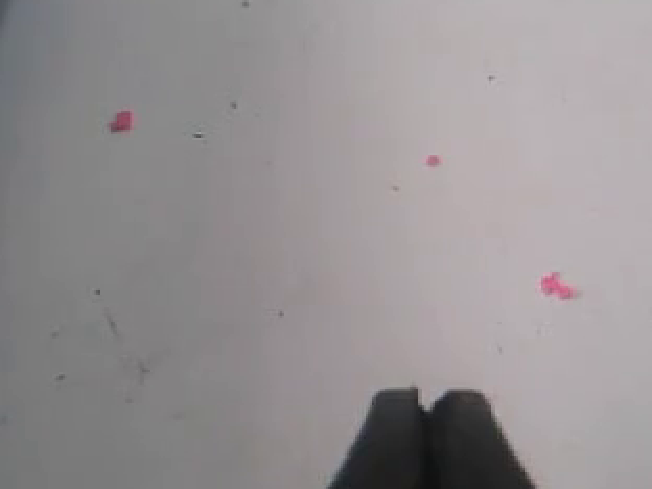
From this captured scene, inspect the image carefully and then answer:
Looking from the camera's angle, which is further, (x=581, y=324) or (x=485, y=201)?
(x=485, y=201)

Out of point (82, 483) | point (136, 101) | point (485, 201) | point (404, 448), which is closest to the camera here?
point (404, 448)

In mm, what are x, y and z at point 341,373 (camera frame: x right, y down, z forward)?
(4, 30, 243)

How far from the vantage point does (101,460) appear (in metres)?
0.237

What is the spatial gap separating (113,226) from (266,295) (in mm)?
49

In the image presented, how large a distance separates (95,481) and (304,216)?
0.276 ft

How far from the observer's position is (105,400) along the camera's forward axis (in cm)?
24.6

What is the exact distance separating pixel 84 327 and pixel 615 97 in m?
0.158

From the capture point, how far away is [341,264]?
26.3 centimetres

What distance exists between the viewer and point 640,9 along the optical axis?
0.311 meters

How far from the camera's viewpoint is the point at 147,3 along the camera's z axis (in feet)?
1.116

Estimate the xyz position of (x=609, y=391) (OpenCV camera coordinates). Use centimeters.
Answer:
(6.4, 3.4, 23.1)

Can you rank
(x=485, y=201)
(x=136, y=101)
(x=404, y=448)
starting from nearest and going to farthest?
1. (x=404, y=448)
2. (x=485, y=201)
3. (x=136, y=101)

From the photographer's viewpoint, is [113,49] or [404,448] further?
[113,49]

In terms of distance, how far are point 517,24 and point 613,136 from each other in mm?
55

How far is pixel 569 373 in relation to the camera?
23.6cm

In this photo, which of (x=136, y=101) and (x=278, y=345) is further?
(x=136, y=101)

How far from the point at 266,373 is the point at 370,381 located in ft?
0.081

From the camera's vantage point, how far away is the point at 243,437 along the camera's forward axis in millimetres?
236

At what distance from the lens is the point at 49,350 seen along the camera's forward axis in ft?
0.844

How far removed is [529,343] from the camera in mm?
242

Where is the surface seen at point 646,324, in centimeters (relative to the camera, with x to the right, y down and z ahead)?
(7.6, 1.9, 24.1)

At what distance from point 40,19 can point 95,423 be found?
15.5 centimetres
